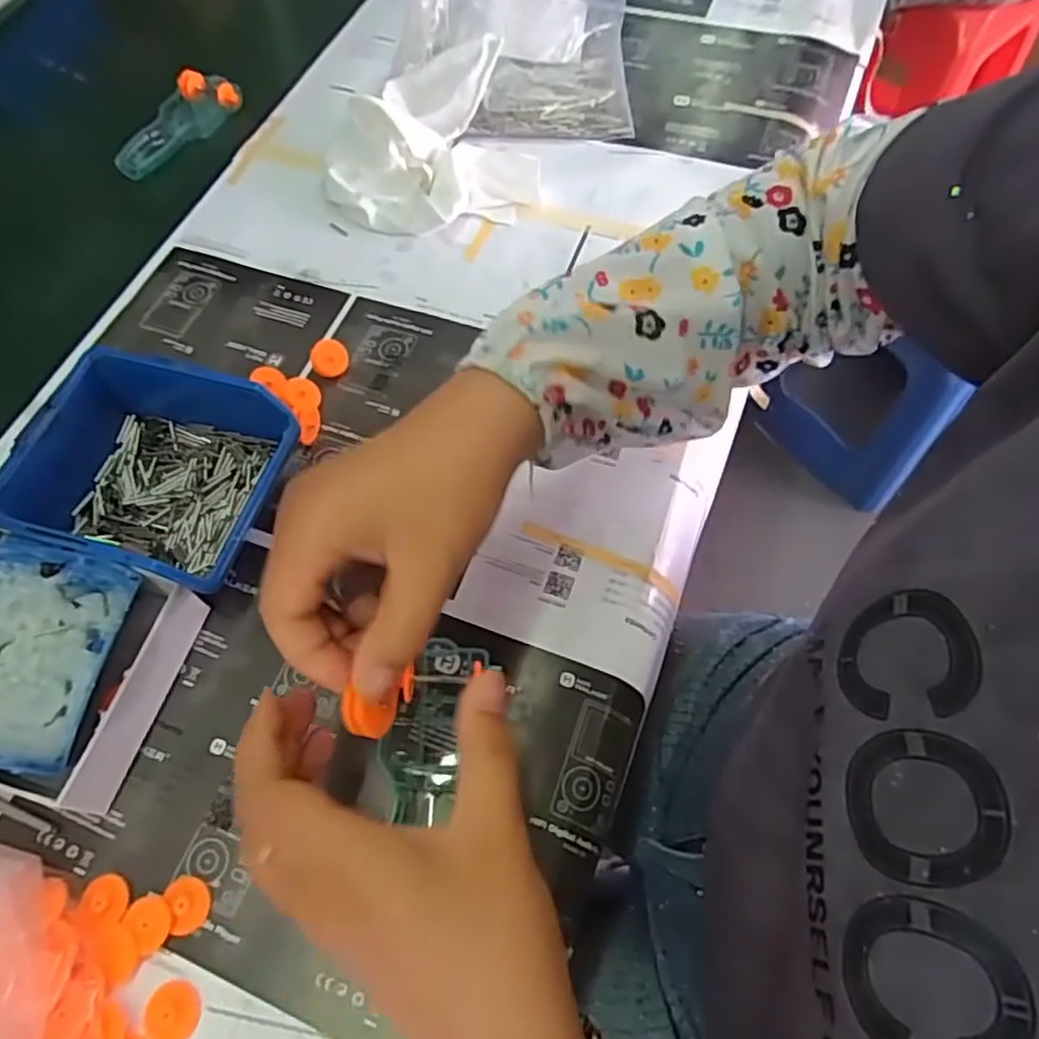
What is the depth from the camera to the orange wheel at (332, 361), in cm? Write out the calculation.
Edge pixels: (329, 337), (330, 380)
True size parallel to the image plane: about 2.7 cm
Size in the image = sqrt((330 - 329)^2 + (380 - 337)^2) = 43 px
Focal length: about 690 px
Depth = focal length * true size / size in the image = 690 * 2.7 / 43 = 43.3 cm
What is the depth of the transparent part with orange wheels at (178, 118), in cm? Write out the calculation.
Edge pixels: (125, 178), (225, 78)
True size parallel to the image plane: about 11.9 cm
Size in the image = sqrt((225 - 125)^2 + (178 - 78)^2) = 141 px
Depth = focal length * true size / size in the image = 690 * 11.9 / 141 = 58.2 cm
